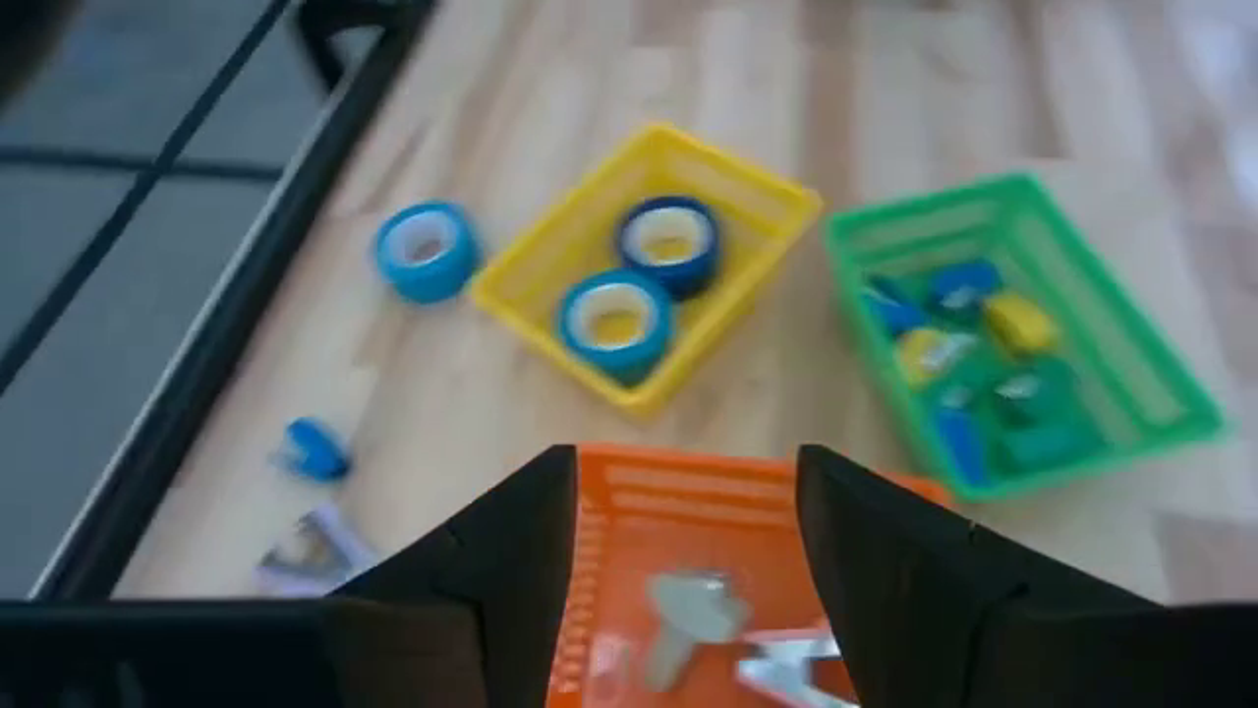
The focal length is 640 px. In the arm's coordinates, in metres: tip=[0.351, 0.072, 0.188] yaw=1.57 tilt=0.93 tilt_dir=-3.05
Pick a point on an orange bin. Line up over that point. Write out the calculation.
Orange bin: at (677, 516)
Going straight down, the gripper lands at: (714, 637)
Offset right in the image: about -0.014 m
Offset up in the image: about 0.058 m
Image right, in the arm's axes = (cos(yaw), sin(yaw)) = (cos(1.57), sin(1.57)) = (0.001, 1.000)
Image up, in the arm's axes = (-sin(yaw), cos(yaw)) = (-1.000, 0.001)
Move = offset right * image right + offset up * image up = -0.014 * (0.001, 1.000) + 0.058 * (-1.000, 0.001) = (-0.058, -0.014) m
Target = tip + move = (0.351, 0.072) + (-0.058, -0.014) = (0.293, 0.058) m
Distance to move = sqrt((-0.058)^2 + (-0.014)^2) = 0.060 m
Lined up to begin with (within 0.02 m)? 0.060 >= 0.02, so no
